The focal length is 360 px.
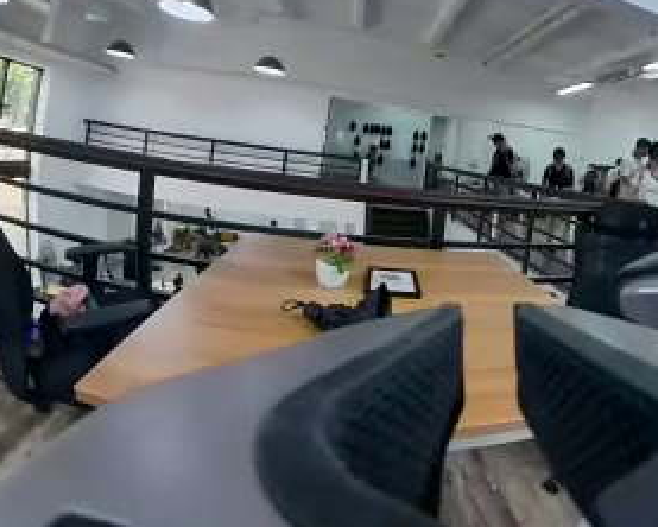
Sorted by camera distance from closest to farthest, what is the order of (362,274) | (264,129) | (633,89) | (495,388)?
(495,388) < (362,274) < (633,89) < (264,129)

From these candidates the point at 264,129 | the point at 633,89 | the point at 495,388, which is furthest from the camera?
the point at 264,129

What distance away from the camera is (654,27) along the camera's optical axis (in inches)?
44.90

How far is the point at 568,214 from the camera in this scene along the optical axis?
1.46m

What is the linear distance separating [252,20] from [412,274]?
6040 mm

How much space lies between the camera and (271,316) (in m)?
0.86

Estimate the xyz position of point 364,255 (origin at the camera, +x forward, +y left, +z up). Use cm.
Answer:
(134.6, -12.4, 2.8)

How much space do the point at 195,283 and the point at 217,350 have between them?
1.012 ft

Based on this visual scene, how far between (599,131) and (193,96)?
23.426ft

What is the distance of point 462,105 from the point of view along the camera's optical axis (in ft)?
17.72

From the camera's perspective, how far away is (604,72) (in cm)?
377.6

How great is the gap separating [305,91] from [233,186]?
16.544 feet

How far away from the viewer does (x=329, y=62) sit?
5498 mm

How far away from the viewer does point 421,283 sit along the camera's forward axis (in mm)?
1081

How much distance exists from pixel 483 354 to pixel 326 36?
605.8 centimetres

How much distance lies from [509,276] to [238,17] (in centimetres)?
630.2

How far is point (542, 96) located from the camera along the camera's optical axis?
490.9cm

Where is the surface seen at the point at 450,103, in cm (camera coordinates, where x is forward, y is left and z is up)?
(543.8, -191.8, 266.0)

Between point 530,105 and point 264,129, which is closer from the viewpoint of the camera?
point 530,105

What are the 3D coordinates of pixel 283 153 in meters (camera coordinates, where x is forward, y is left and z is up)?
(6.286, 0.835, 1.820)

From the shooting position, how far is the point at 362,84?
5.52m

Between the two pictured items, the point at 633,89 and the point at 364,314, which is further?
the point at 633,89
